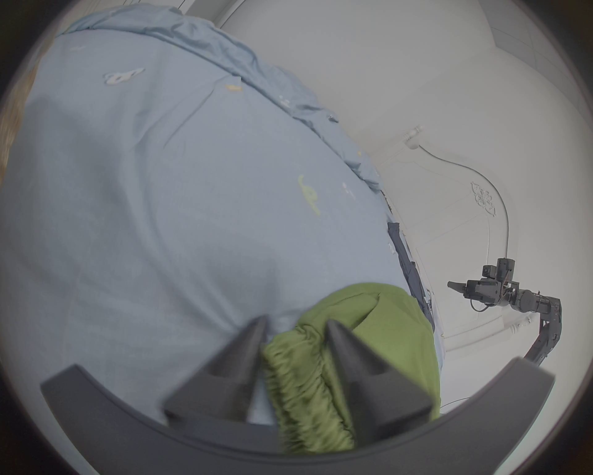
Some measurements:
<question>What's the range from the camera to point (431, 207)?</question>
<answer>77.3 cm.</answer>
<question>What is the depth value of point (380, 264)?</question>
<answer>26.7 cm.</answer>
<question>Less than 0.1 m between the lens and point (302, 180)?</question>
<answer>No.</answer>
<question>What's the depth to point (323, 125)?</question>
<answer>42.2 cm.</answer>
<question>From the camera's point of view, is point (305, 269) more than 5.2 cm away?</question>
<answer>Yes.</answer>
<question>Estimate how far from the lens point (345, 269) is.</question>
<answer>16.2 cm.</answer>
